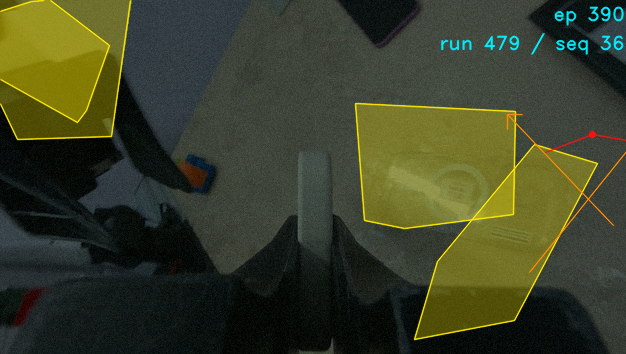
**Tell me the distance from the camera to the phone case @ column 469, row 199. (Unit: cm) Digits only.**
28.9

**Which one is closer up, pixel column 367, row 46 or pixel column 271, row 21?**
pixel column 367, row 46

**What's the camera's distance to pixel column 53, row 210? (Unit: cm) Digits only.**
22.4

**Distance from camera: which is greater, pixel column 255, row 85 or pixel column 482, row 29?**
pixel column 255, row 85

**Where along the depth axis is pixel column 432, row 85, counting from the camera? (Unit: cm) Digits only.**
34.8

